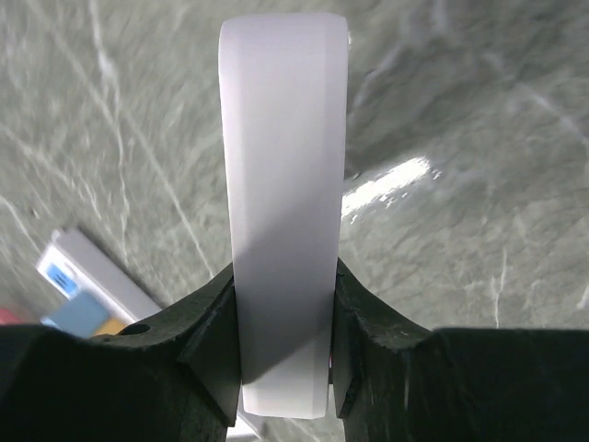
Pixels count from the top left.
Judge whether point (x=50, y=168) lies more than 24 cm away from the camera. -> Yes.
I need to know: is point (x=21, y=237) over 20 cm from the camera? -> Yes.
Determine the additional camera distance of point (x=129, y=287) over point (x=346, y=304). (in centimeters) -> 28.4 cm.
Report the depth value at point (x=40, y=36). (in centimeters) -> 25.7 cm.
